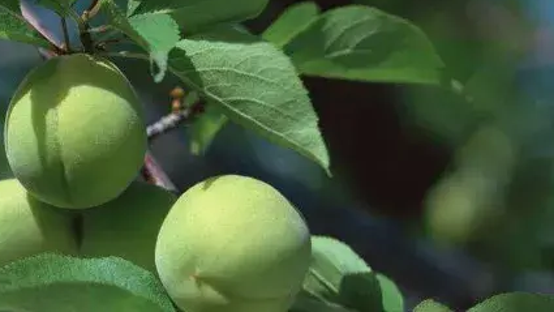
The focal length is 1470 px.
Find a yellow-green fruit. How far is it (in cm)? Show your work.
Pixel: (76, 132)
Opposite edges: (74, 55), (76, 208)
Span in pixels = sqrt((76 - 74)**2 + (208 - 55)**2) = 153 px
Actual span ~ 3.8 cm
Depth = focal length * actual span / span in pixels = 1470 * 3.8 / 153 = 36.5 cm
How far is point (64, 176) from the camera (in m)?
0.370
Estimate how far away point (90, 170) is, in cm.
36.9
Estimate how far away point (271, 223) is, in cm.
36.2
